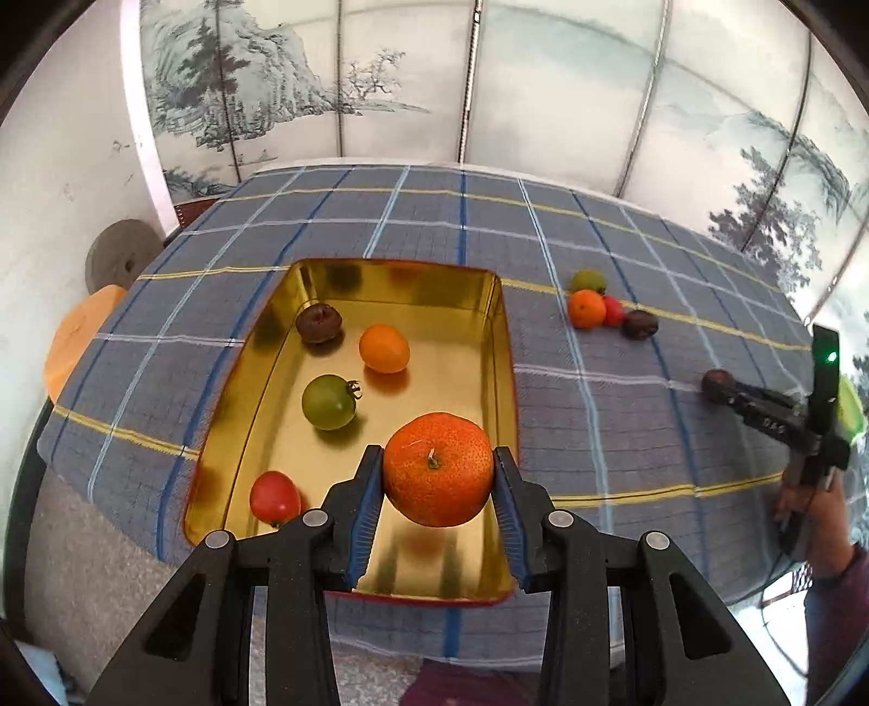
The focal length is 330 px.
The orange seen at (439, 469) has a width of 3.6 cm.
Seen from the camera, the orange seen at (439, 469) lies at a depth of 9.9 cm.
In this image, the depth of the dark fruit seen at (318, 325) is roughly 25.2 cm.
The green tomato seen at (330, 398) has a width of 3.6 cm.
